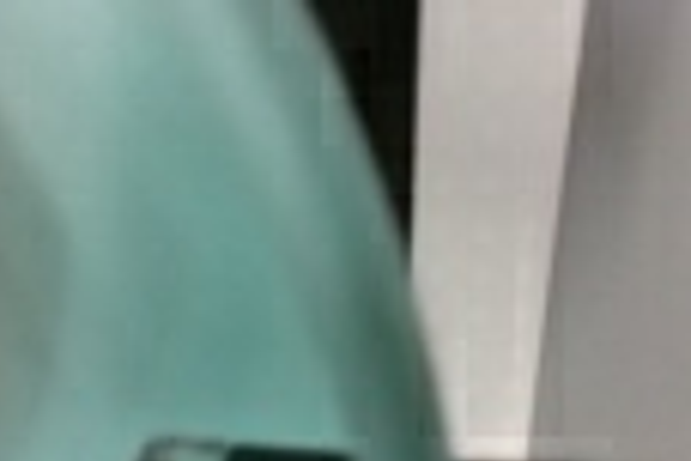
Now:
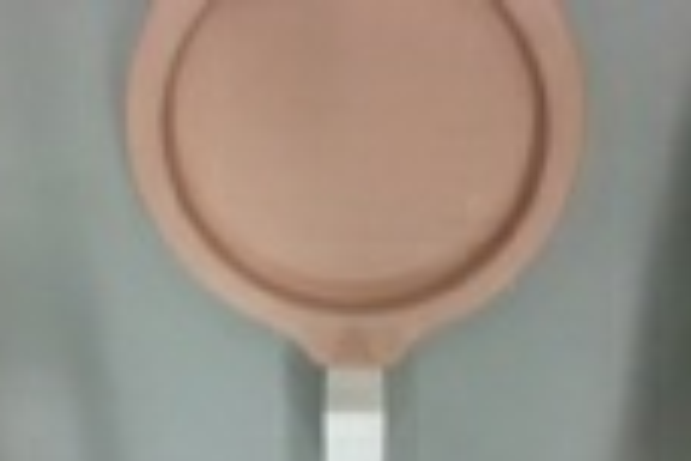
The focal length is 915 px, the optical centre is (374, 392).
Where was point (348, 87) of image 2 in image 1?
out of view
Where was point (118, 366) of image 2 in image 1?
out of view
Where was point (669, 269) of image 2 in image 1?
out of view
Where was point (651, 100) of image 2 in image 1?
out of view
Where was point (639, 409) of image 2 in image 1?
out of view
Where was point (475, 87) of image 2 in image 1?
out of view
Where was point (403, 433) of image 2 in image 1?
out of view
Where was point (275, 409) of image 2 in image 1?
out of view
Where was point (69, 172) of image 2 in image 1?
out of view
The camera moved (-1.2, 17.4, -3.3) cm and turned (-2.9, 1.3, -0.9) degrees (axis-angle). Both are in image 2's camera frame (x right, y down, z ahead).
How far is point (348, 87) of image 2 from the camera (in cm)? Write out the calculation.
In image 1: out of view, so can't triangulate
Estimated depth ~ 26.9 cm
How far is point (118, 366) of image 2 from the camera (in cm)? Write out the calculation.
In image 1: out of view, so can't triangulate
Estimated depth ~ 33.0 cm
